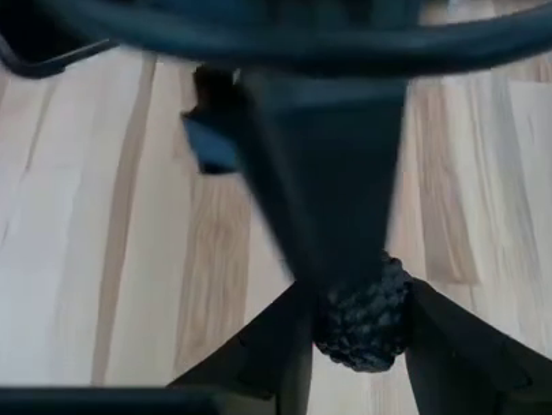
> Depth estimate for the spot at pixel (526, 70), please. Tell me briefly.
The spot at pixel (526, 70) sits about 37.6 cm away.
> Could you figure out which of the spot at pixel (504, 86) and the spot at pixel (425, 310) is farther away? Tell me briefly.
My answer is the spot at pixel (504, 86).
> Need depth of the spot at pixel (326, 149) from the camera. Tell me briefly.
Depth: 8.4 cm.
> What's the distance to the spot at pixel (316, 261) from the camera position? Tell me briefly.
Approximately 8.8 cm.
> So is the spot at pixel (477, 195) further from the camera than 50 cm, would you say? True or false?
False.
